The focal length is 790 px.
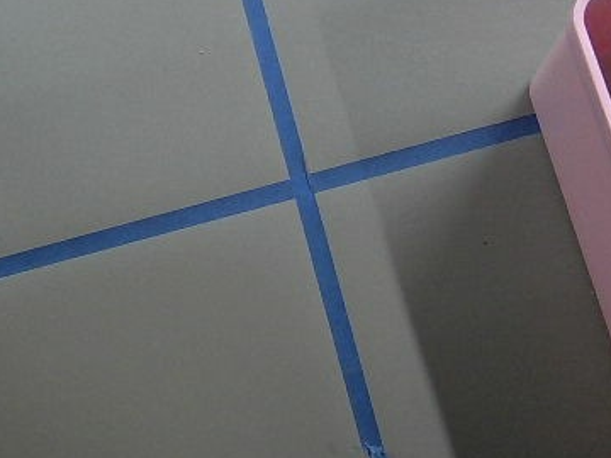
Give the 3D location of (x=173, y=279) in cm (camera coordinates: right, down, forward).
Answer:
(-6.6, 2.5, 39.1)

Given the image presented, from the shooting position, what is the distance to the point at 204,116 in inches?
15.54

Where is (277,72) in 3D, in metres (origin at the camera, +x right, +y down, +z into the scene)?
(-0.014, -0.079, 0.396)

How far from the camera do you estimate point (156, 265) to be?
15.39 inches

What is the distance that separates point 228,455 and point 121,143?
0.538ft

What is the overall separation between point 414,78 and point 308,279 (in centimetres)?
11.3

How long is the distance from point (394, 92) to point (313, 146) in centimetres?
4.8

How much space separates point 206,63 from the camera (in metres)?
0.396

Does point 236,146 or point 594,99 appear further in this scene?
point 236,146

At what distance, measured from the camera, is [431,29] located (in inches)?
15.58

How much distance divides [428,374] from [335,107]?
13.9 centimetres

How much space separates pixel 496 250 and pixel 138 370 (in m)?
0.186

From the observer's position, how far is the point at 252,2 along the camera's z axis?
398 mm

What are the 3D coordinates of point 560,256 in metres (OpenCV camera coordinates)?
(0.123, 0.014, 0.389)

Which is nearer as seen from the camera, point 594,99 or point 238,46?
point 594,99

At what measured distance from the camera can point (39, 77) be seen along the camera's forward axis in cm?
39.7

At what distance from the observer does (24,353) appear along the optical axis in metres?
0.389

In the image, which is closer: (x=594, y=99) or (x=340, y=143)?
(x=594, y=99)

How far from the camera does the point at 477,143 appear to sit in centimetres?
39.2

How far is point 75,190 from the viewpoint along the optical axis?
0.393 m

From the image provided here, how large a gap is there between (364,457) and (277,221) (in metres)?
0.122
